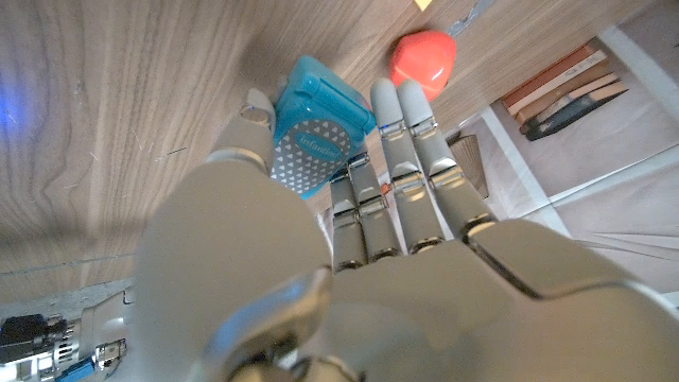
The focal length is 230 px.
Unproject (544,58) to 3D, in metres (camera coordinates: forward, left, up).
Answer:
(0.345, -0.300, 0.193)

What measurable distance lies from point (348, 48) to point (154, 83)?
0.163 metres

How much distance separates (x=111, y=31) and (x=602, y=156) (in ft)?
1.753

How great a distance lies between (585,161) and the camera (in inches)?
13.20

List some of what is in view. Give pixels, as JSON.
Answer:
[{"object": "blue flip phone", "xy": [314, 125]}]

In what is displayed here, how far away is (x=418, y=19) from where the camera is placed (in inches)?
8.48

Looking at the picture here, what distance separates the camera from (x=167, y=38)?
160mm

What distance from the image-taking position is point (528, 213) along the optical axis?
0.382 metres

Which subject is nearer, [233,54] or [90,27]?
[90,27]

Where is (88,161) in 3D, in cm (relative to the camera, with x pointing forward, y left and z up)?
(23.2, 24.9, 3.7)

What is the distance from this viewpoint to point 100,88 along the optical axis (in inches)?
6.86

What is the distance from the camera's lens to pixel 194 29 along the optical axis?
16.0cm

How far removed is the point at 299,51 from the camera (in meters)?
0.202

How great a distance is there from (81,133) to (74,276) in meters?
0.474

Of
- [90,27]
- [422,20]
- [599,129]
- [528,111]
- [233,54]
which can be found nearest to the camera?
[90,27]

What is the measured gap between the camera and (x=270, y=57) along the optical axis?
7.80 inches

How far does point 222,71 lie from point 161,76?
1.71 inches

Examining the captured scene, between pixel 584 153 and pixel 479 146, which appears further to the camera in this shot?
pixel 479 146
